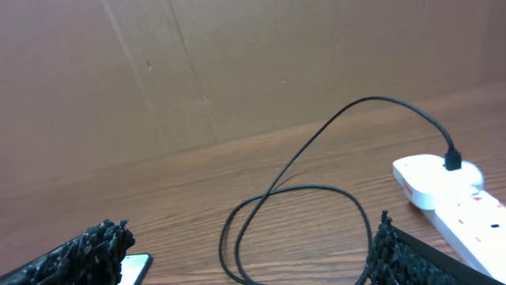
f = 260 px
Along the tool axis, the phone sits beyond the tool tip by 18 centimetres.
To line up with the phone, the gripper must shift left.
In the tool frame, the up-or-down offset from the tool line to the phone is 23 centimetres down.
